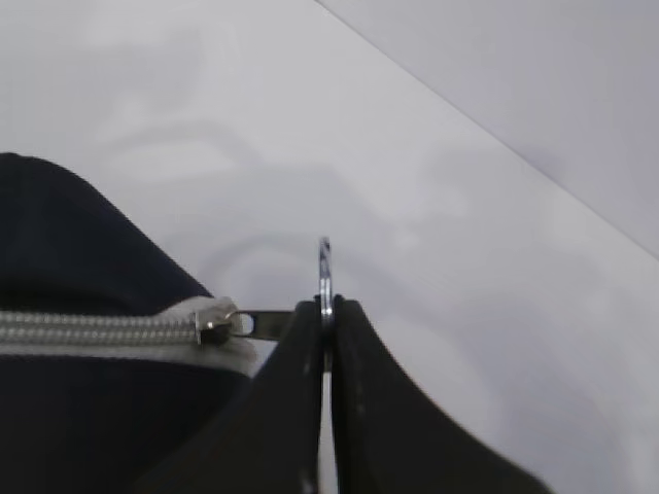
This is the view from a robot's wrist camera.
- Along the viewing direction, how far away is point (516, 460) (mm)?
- Around 295 millimetres.
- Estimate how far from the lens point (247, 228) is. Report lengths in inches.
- Around 14.5 inches.
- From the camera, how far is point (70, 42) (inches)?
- Around 17.5 inches.
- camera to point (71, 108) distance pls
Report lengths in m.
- Around 0.402 metres.
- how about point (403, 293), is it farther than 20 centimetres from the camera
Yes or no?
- Yes.
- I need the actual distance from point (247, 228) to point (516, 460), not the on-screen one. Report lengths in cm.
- Around 22.7 centimetres.
